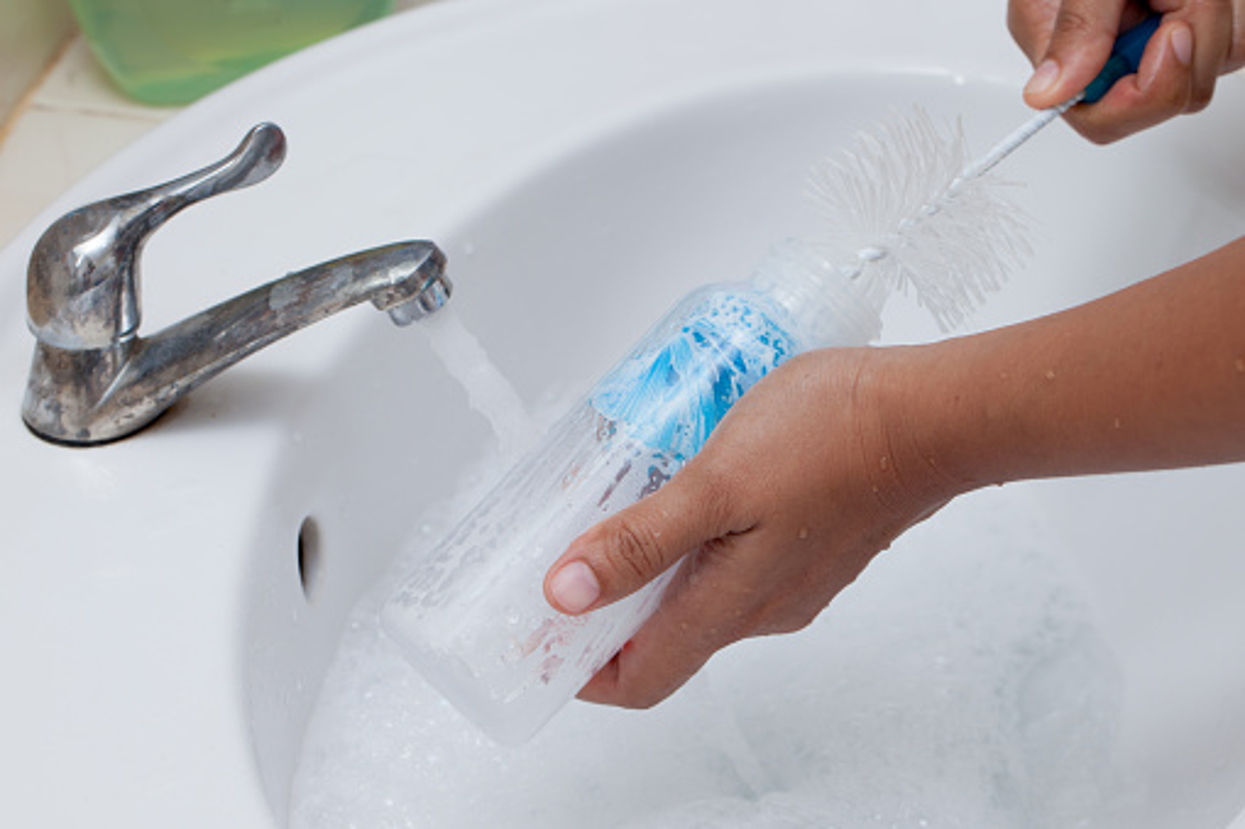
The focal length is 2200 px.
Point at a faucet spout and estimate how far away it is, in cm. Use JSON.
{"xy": [194, 346], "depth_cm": 67.9}
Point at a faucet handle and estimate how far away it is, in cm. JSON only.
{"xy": [113, 248], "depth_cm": 65.3}
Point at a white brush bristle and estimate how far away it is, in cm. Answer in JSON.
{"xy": [920, 216], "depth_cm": 68.1}
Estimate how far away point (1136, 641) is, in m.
0.799
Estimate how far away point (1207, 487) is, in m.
0.799
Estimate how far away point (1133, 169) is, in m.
0.842
